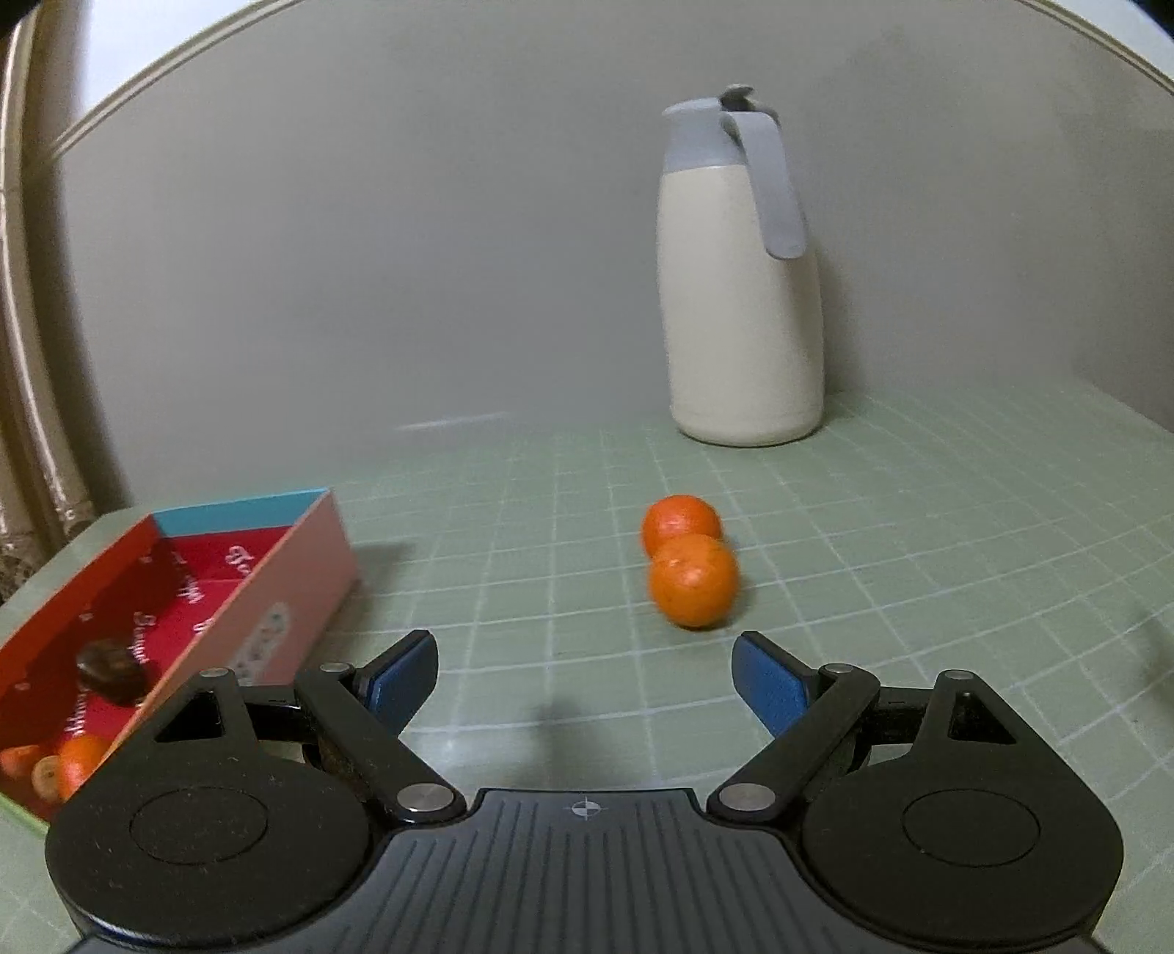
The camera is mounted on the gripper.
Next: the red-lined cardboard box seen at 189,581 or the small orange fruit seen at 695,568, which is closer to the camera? the small orange fruit
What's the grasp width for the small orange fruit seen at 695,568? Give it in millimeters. roughly 38 mm
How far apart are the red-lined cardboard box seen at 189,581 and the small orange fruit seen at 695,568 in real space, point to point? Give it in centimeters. roughly 35.6 cm
